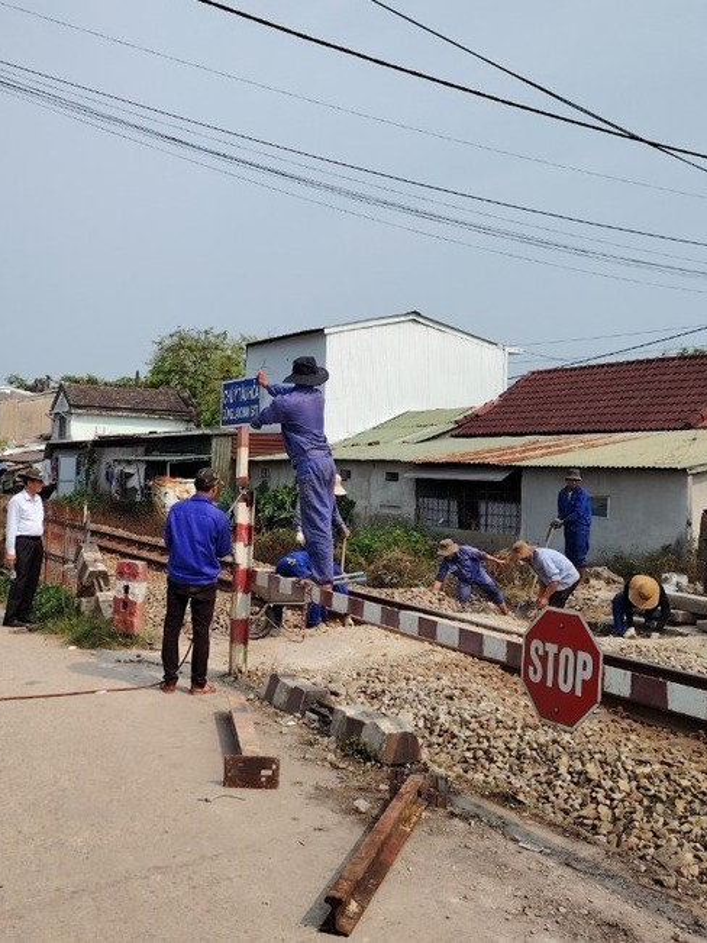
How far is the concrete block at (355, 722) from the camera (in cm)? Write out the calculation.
Endpoints: (331, 716), (382, 716)
Real size ≈ 32.1 cm
Size in the image = 382 - 331 = 51 px
Focal length ≈ 910 px
Distance = focal length × real size / size in the image = 910 × 32.1 / 51 = 572.8 cm
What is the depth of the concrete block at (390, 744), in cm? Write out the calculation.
Endpoints: (360, 740), (420, 741)
Real size ≈ 35.4 cm
Size in the image = √((420 - 360)² + (741 - 740)²) = 60 px
Distance = focal length × real size / size in the image = 910 × 35.4 / 60 = 536.9 cm
